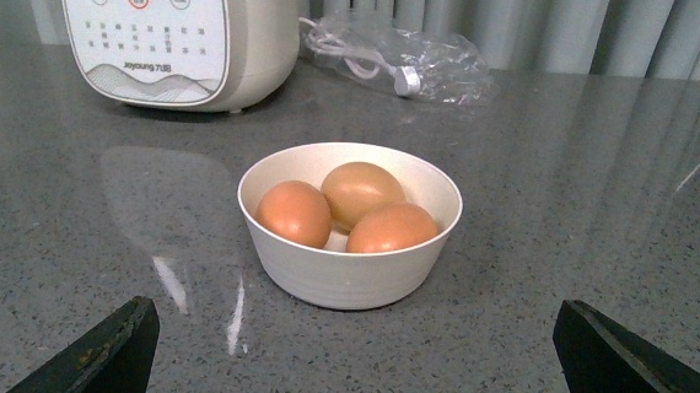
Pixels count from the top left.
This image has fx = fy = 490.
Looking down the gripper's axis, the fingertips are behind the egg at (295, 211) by fifteen centimetres.
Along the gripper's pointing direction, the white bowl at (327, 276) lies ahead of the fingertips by ten centimetres.
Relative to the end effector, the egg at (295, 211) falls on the left.
